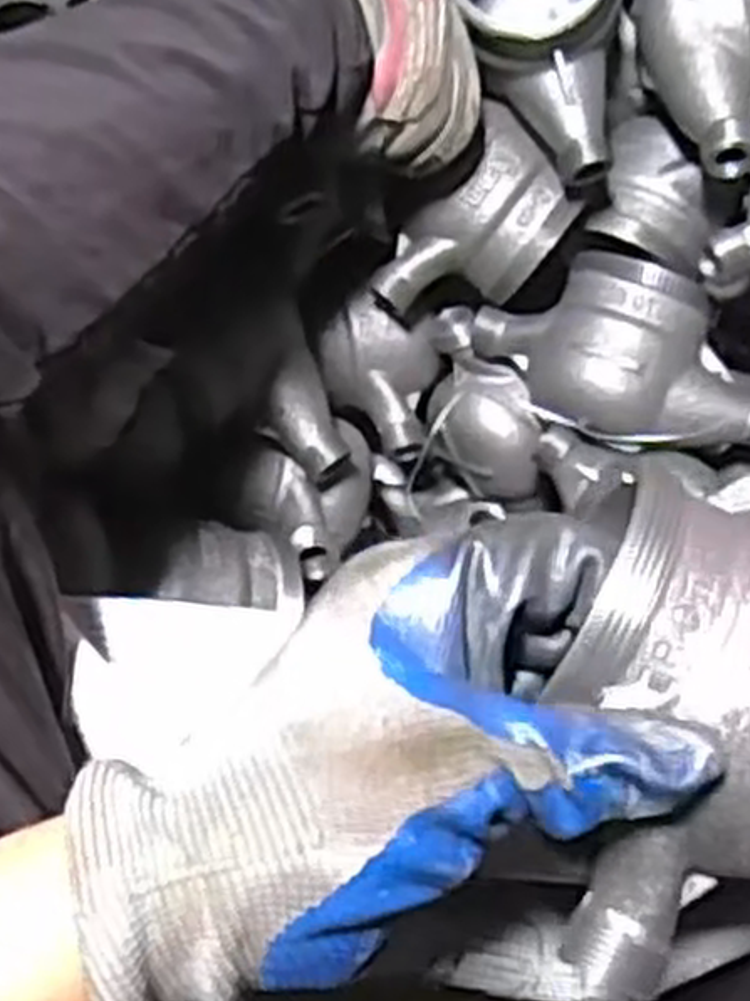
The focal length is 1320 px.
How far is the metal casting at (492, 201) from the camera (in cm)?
66.3
